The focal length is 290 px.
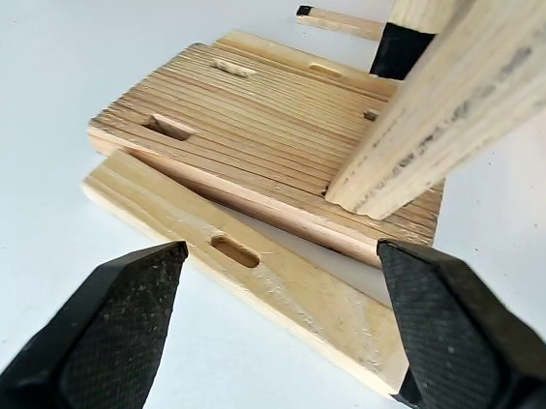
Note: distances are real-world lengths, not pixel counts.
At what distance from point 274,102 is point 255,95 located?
0.055 ft

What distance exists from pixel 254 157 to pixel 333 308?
0.10m

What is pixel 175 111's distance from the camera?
0.21 meters

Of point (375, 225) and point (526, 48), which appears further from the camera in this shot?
point (375, 225)

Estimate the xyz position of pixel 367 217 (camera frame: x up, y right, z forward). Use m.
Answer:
(-0.007, 0.055, 0.170)

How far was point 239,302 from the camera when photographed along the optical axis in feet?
0.54

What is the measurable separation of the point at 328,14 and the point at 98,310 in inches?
14.91

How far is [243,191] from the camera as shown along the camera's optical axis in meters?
0.18

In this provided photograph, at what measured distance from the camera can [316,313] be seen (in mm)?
145

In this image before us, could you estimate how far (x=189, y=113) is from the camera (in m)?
0.21

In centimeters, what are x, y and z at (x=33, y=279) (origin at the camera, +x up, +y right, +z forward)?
(-4.4, -14.1, 16.9)

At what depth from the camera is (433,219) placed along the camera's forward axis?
0.17 meters

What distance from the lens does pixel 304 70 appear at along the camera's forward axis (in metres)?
0.26

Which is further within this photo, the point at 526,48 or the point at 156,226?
the point at 156,226

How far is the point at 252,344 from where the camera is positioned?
0.498 ft

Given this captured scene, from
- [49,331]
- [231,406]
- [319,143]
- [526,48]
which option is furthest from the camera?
[319,143]

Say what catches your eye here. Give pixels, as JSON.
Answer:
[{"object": "short crossbar", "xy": [347, 22]}]

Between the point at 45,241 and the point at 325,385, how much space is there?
0.620 feet
